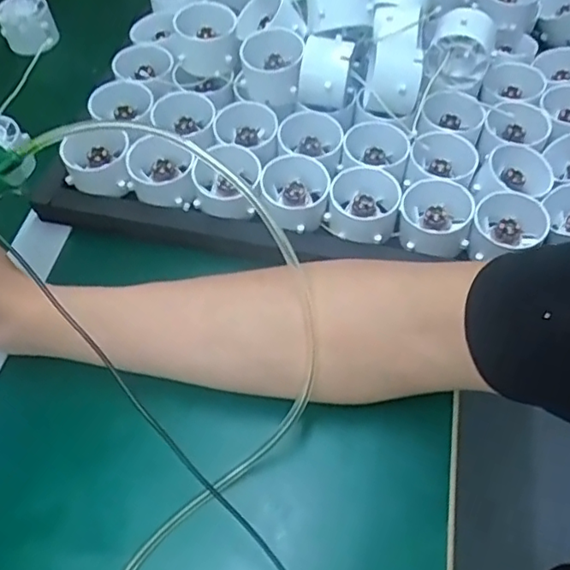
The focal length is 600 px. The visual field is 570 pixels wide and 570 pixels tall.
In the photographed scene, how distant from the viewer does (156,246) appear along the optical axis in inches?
18.42

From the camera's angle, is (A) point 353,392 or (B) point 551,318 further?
(A) point 353,392

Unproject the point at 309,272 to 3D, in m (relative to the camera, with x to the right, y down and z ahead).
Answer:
(0.014, -0.007, 0.356)

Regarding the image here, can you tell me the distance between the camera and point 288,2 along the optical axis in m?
0.500

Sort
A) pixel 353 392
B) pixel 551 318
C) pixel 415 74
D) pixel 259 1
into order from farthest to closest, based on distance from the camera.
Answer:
pixel 259 1 > pixel 415 74 > pixel 353 392 > pixel 551 318

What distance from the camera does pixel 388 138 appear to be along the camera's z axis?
45.8 centimetres

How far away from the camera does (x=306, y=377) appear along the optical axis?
1.158 feet

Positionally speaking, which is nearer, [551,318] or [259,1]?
[551,318]

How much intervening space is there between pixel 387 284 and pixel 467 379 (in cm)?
6.9

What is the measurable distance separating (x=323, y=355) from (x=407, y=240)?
0.124 metres

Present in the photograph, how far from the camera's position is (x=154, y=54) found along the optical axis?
510 mm

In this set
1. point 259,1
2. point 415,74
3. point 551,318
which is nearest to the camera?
point 551,318

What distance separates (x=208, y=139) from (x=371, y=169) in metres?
0.128

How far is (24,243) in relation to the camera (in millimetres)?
474

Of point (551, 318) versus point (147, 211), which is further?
point (147, 211)

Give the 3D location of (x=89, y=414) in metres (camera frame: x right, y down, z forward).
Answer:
(-0.124, 0.082, 0.380)

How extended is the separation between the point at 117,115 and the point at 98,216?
8.9 centimetres

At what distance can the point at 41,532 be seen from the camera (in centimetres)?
35.6

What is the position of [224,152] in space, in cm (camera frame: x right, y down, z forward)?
(-4.6, -10.1, 45.7)

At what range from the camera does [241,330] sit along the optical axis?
350 mm

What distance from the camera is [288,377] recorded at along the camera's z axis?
0.357m

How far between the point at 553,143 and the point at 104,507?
0.404 meters

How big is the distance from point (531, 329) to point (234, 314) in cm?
16.0
